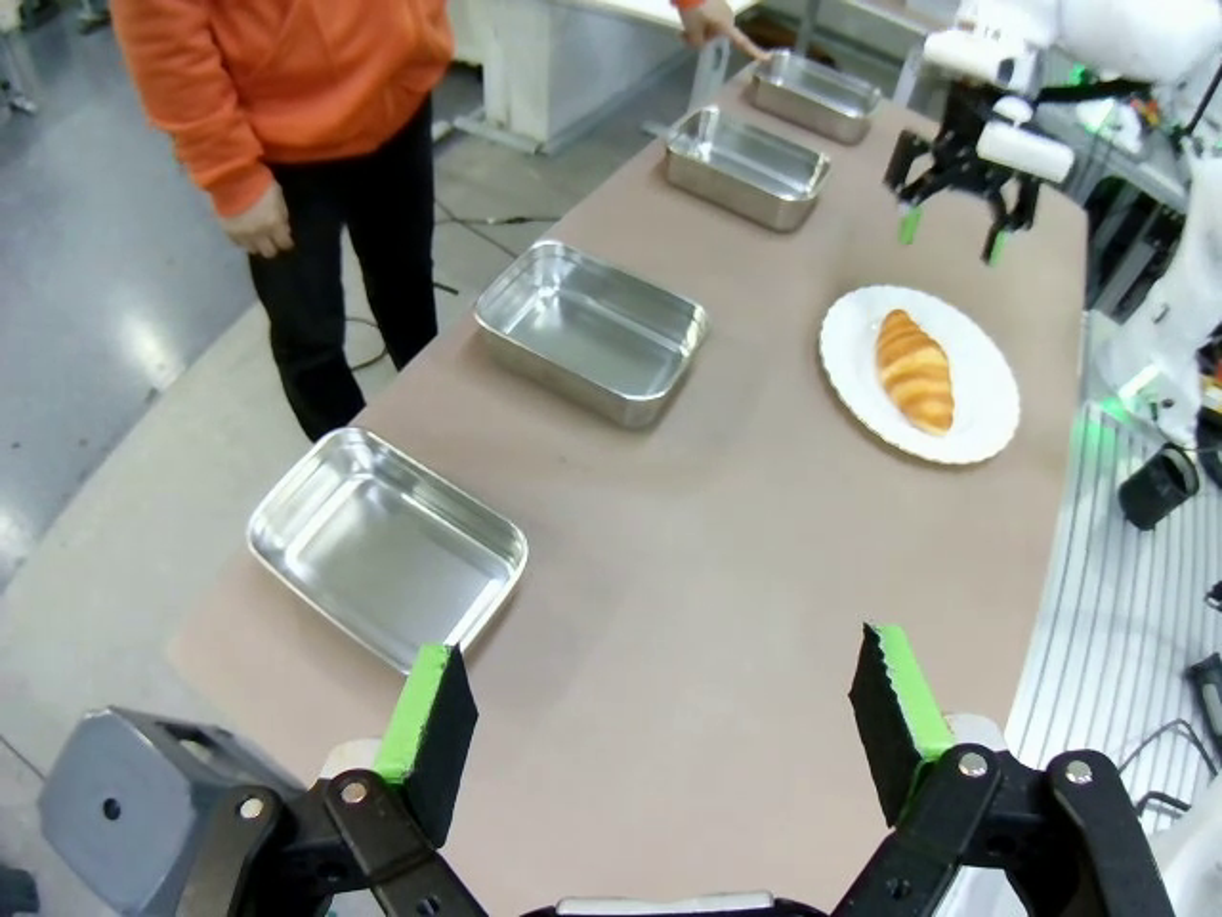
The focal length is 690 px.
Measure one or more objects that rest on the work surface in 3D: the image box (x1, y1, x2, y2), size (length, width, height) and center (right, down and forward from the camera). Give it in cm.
- silver metal tray: [248, 428, 527, 672], [17.8, 12.6, 4.8], [-16.3, 6.6, 47.9] cm
- silver metal tray: [475, 241, 708, 428], [18.6, 13.5, 5.3], [-2.2, -10.8, 59.8] cm

